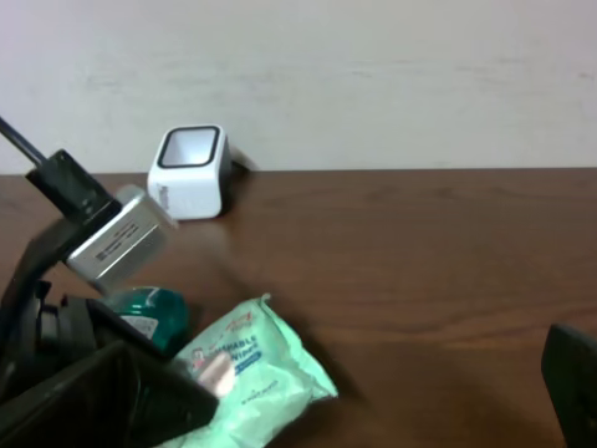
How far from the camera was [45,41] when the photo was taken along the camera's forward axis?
0.59m

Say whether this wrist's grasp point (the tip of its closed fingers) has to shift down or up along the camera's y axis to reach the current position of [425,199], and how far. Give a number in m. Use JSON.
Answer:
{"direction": "up", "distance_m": 0.065}

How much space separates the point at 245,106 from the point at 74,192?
1.449 ft

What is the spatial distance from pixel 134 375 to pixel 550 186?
21.52 inches

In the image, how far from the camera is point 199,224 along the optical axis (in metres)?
0.50

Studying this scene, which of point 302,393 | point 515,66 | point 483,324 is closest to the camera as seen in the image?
point 302,393

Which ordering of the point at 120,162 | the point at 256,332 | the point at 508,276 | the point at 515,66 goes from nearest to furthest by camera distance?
1. the point at 256,332
2. the point at 508,276
3. the point at 515,66
4. the point at 120,162

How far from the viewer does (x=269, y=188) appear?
569 mm

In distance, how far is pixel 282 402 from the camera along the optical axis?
20.3 cm

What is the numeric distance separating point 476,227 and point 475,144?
168 mm

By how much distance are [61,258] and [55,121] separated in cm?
59.4

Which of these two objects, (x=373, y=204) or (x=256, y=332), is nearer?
(x=256, y=332)

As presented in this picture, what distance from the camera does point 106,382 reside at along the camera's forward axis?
0.09m

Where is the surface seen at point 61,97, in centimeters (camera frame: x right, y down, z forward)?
(-35.6, -19.0, 63.1)

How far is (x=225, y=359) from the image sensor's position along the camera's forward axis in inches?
8.72

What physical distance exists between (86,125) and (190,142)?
229 millimetres

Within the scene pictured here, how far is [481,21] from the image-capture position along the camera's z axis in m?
0.47

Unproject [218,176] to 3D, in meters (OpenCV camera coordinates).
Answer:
(-0.094, -0.057, 0.487)

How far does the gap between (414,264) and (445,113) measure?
9.93 inches

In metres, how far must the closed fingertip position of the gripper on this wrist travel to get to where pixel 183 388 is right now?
0.13

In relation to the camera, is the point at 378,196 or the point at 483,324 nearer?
the point at 483,324

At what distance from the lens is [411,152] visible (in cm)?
56.9

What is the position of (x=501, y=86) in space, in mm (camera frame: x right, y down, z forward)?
(264, -178, 502)

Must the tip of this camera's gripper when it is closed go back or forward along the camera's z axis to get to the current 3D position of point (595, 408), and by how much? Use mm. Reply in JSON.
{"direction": "back", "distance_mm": 18}

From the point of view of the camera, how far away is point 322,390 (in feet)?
0.66

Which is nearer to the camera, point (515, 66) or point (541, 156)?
point (515, 66)

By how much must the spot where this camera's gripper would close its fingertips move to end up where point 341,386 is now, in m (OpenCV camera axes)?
(0.024, 0.080, 0.188)
